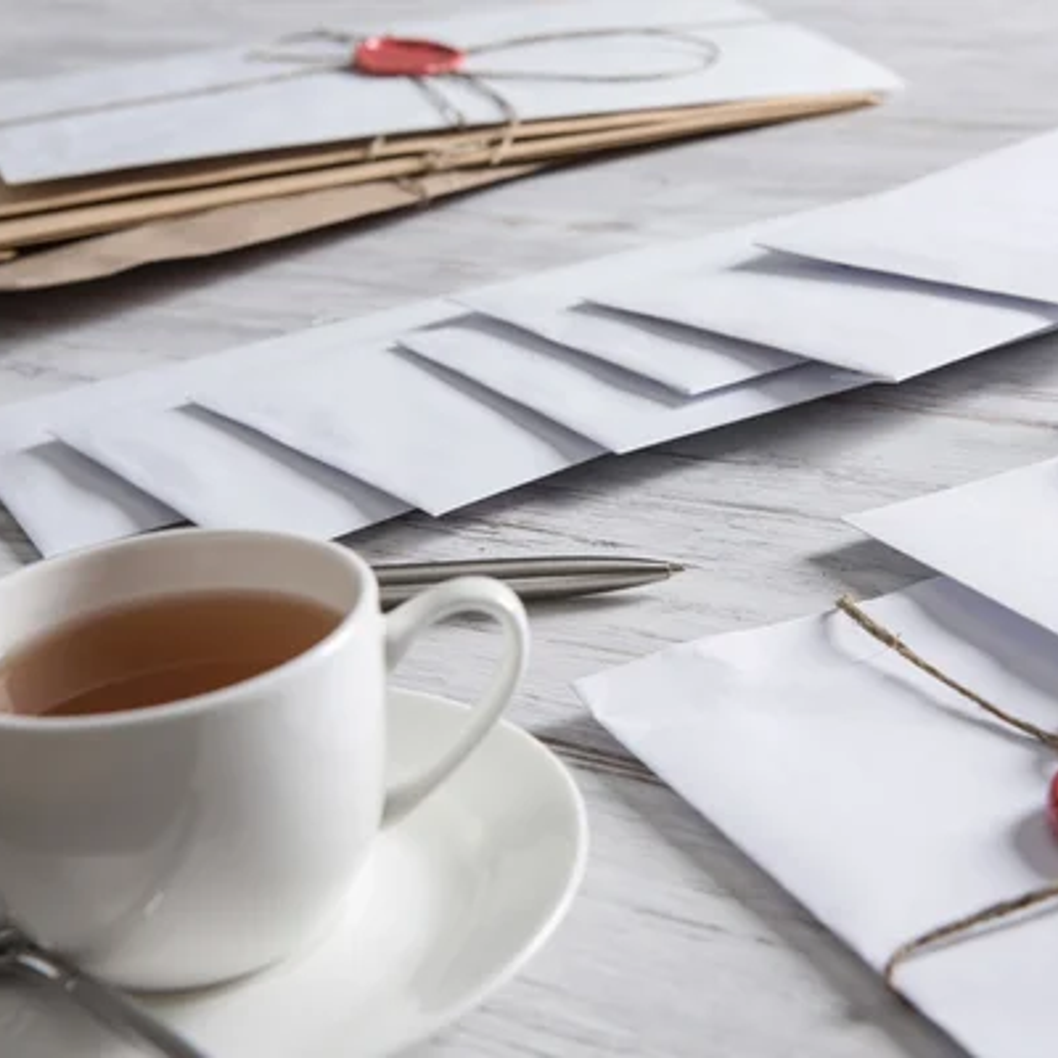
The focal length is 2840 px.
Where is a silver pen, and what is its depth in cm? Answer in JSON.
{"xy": [527, 575], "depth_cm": 62.3}
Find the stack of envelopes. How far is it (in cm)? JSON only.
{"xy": [678, 329], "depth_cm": 74.5}
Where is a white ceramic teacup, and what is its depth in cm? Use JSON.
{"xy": [186, 773], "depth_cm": 49.1}
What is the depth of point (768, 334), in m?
0.723
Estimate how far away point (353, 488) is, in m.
0.681
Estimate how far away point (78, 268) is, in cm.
83.9
